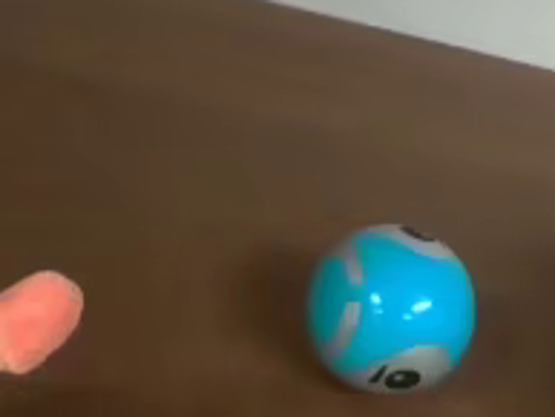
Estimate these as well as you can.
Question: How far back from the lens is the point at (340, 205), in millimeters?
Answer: Around 437 millimeters

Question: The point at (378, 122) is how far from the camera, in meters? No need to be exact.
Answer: Around 0.51 meters

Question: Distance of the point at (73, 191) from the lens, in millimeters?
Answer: Around 416 millimeters

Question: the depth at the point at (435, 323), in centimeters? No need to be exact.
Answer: Around 31 centimeters

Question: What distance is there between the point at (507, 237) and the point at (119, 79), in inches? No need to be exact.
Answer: Around 9 inches

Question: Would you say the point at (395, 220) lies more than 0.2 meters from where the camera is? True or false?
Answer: True

